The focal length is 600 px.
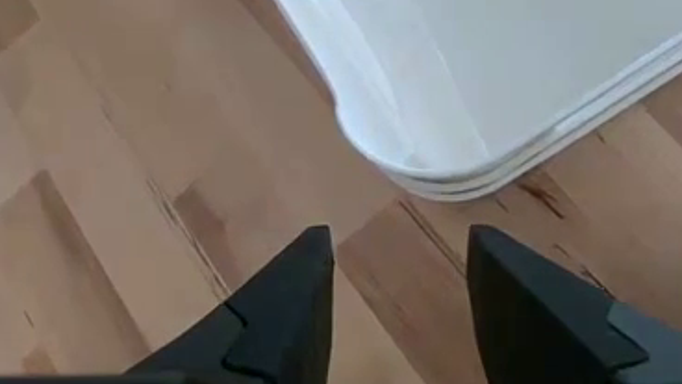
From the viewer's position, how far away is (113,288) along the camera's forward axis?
0.904 ft

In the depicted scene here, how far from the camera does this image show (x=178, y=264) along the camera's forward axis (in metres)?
0.269

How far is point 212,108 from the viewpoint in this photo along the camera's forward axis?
10.77 inches

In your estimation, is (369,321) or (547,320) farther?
(369,321)

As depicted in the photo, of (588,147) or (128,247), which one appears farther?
(128,247)

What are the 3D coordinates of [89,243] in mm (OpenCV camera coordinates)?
(-117, 24, 281)

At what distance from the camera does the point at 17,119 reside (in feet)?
0.981

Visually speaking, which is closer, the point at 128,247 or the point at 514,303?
the point at 514,303

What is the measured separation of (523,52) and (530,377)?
184 millimetres

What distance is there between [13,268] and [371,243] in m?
0.174

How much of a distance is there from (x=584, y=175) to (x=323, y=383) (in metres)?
0.172

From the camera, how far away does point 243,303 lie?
0.244 ft

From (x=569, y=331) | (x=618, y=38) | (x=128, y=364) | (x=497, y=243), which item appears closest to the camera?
(x=569, y=331)

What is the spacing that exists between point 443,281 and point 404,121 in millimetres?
66

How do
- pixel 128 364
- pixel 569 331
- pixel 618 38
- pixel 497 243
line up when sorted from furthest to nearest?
pixel 128 364 > pixel 618 38 > pixel 497 243 > pixel 569 331

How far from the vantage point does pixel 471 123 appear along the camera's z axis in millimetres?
241

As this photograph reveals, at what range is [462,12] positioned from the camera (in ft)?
0.808

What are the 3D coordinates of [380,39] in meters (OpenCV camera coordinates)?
(0.017, -0.065, 0.253)

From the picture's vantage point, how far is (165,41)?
284 millimetres

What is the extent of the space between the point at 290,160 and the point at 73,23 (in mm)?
139

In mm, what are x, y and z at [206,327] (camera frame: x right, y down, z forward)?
(-15, 15, 69)

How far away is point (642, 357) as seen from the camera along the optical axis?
0.062 m

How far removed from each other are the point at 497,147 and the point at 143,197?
0.523ft
